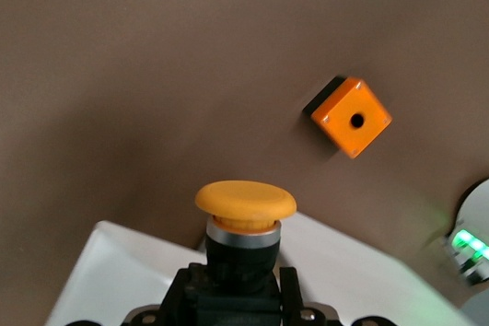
What's the grasp width for the orange box? Measure in centimetres. Leave out the unit. -> 9.7
Report the depth value at the orange box. Measure in centimetres. Leave out the unit. -> 45.0
